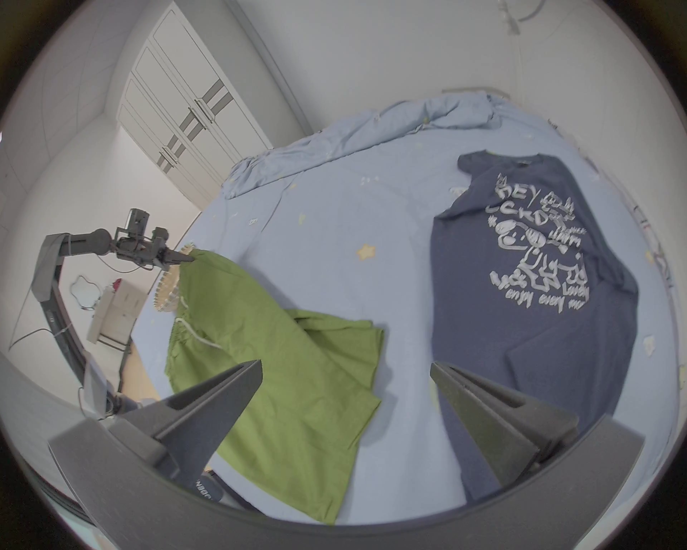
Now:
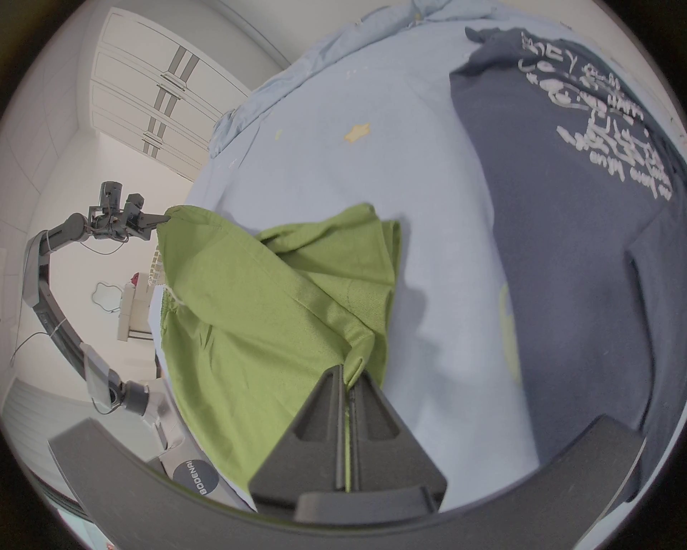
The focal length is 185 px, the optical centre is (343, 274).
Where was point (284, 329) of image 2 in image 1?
[316, 379]
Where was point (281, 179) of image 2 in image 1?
[307, 268]
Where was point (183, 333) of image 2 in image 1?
[200, 366]
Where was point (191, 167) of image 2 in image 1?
[198, 194]
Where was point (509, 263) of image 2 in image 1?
[434, 357]
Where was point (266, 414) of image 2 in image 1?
[291, 432]
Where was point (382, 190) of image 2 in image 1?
[377, 305]
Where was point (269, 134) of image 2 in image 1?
[292, 212]
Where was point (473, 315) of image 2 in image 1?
[415, 380]
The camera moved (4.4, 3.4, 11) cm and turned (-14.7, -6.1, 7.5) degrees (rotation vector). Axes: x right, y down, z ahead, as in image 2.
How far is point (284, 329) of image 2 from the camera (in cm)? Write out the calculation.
In image 1: (316, 379)
Lens distortion: too large to triangulate
Depth by eye ≈ 11.9 cm
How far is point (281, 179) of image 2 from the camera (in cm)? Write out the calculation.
In image 1: (307, 268)
Lens distortion: too large to triangulate
Depth by eye ≈ 22.4 cm
